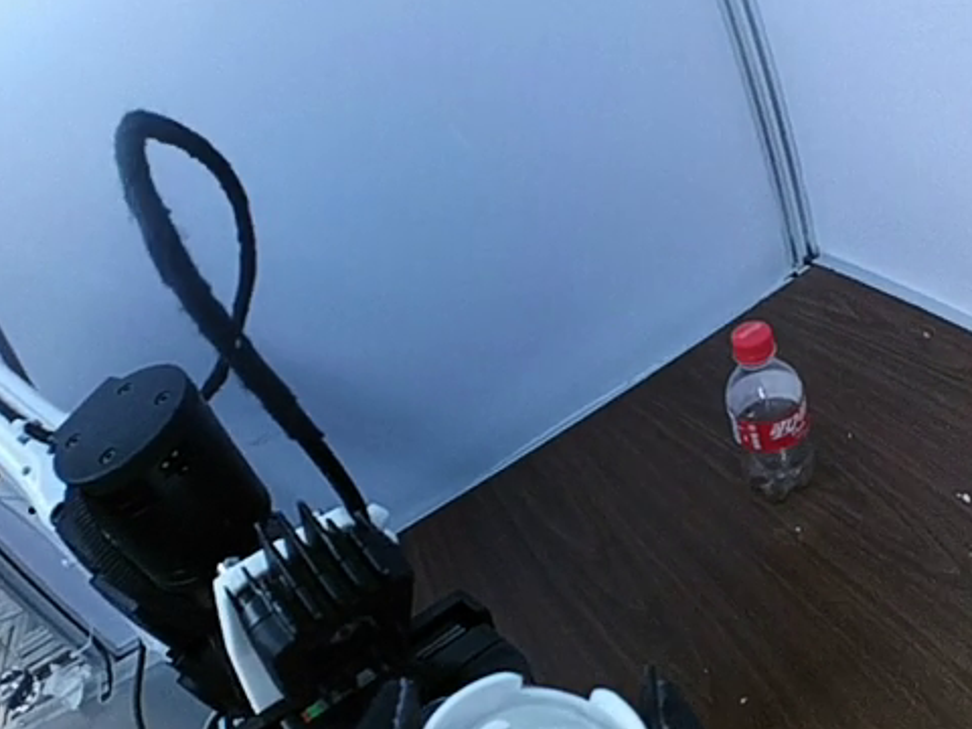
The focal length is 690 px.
Q1. If the camera image were accidentally flipped horizontally once, which side of the gripper would the bottle at column 764, row 387 be on, right or left?
A1. left

Q2. To slide the cap at column 752, row 337 toward the centre of the photo, which side of it should I push, right or left?
A2. right

